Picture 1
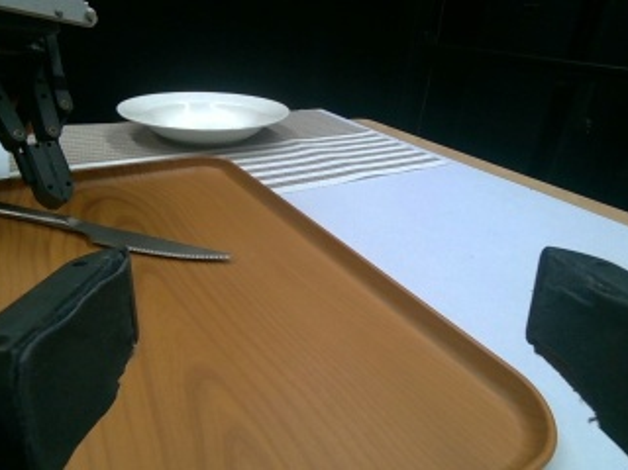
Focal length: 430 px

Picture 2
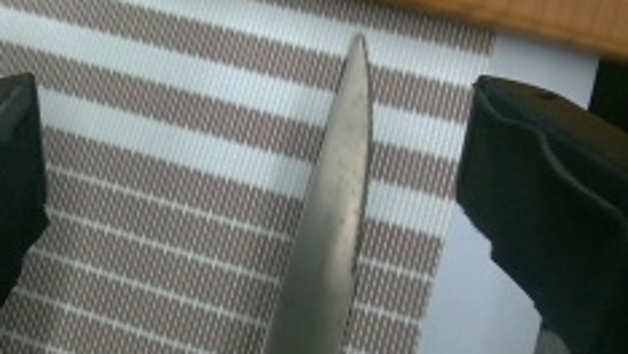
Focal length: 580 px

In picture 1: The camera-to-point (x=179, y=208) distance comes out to 35 cm.
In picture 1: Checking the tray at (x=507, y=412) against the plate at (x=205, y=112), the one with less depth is the tray.
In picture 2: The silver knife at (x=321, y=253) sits 17 cm from the camera.
